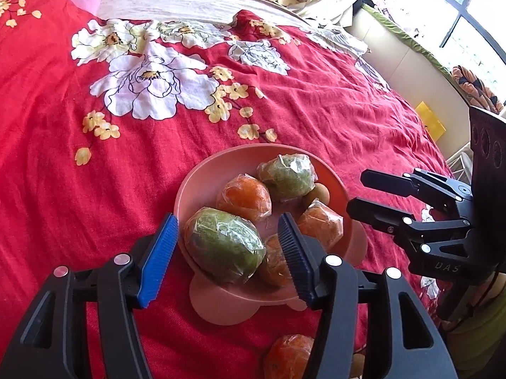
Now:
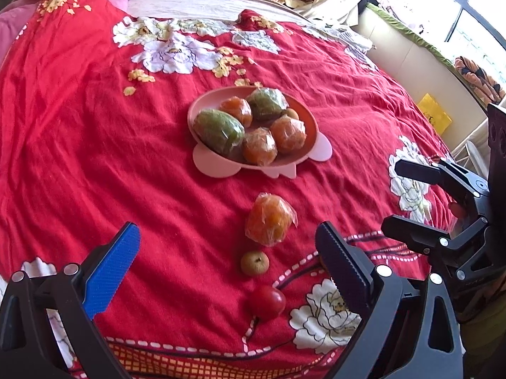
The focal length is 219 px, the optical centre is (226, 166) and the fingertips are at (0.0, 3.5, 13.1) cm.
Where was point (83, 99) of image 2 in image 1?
[25, 166]
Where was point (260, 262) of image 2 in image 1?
out of view
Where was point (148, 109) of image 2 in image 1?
[111, 199]
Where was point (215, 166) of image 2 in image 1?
[225, 311]
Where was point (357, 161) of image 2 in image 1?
[389, 245]
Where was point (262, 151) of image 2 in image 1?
[289, 278]
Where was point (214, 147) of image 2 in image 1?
[221, 280]
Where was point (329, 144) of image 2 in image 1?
[364, 232]
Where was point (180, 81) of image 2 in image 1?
[158, 137]
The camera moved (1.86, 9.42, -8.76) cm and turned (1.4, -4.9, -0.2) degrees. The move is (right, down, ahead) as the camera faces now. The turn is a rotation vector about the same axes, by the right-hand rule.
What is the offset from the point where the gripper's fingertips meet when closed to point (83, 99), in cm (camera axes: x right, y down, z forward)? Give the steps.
Same point in image 1: (25, 166)
Lens distortion: too large to triangulate
Depth ≈ 24.0 cm
Right of the camera ≈ -19.3 cm
Down from the camera ≈ -9.1 cm
From the fingertips = (right, down, depth) - fingertips = (-19.3, -9.1, 24.0) - (0.0, 3.5, 13.1) = (-19.3, -12.6, 10.9) cm
Is that point where the fingertips would close? no
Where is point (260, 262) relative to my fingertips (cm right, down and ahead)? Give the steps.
Same point in image 1: out of view, so can't triangulate
Depth ≈ 16.1 cm
Right of the camera ≈ 2.7 cm
Down from the camera ≈ 7.7 cm
From the fingertips = (right, down, depth) - fingertips = (2.7, 7.7, 16.1) - (0.0, 3.5, 13.1) = (2.7, 4.2, 3.0) cm
Is that point where the fingertips would close? no
